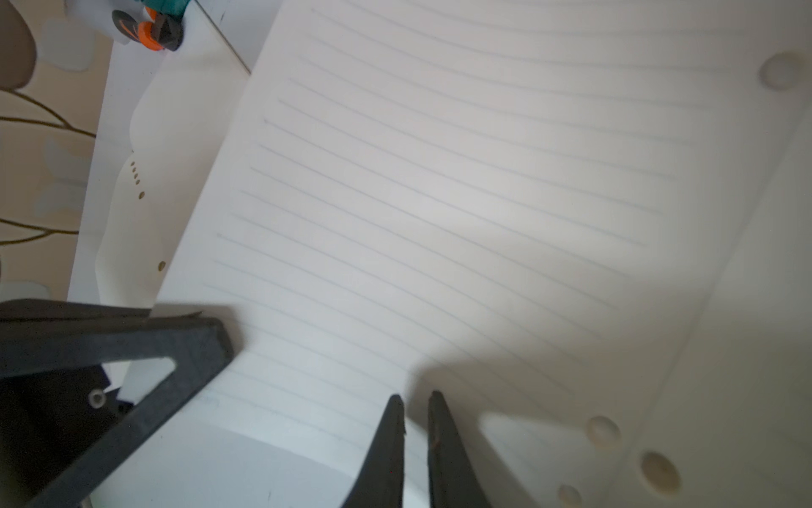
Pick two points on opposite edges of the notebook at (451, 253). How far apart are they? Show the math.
True span: about 17.5 cm
Edges: (176, 253), (731, 253)
Span in pixels = 731 - 176 = 555 px
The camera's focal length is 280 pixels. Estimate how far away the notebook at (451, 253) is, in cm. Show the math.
Distance = focal length * true span / span in pixels = 280 * 17.5 / 555 = 8.8 cm
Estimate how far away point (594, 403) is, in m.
0.074
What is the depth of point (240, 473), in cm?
14.5
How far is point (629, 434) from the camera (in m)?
0.070
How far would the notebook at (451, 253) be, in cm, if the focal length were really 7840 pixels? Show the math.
Distance = focal length * true span / span in pixels = 7840 * 17.5 / 555 = 247.2 cm
